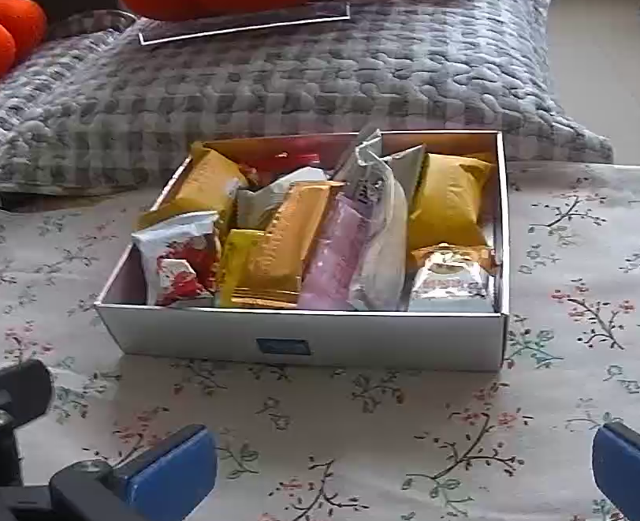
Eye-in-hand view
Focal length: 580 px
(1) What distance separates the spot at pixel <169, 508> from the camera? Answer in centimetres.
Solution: 10.5 cm
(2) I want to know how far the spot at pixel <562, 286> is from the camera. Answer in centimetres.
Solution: 35.4 cm
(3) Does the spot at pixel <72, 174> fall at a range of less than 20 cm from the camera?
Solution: no
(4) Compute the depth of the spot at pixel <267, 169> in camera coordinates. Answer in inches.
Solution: 18.3 in
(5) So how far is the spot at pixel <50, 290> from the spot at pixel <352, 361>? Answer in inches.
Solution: 10.3 in
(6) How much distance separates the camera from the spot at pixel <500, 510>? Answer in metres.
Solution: 0.250 m
